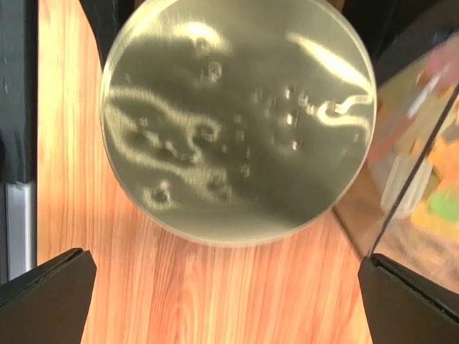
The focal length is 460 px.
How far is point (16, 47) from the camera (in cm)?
18.3
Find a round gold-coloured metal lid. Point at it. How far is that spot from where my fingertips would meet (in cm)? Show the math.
Where the fingertips would meet: at (225, 263), depth: about 14.9 cm
Round gold-coloured metal lid: at (237, 92), depth: about 13.2 cm
Ahead = object depth - fingertip depth = 13.2 - 14.9 = -1.7 cm
Right of the fingertips: about 0.4 cm
Down from the fingertips: about -5.1 cm
Total distance = sqrt(ahead^2 + right^2 + down^2) = sqrt((-1.7)^2 + 0.4^2 + (-5.1)^2) = 5.4 cm
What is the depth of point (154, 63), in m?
0.13
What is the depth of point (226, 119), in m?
0.14
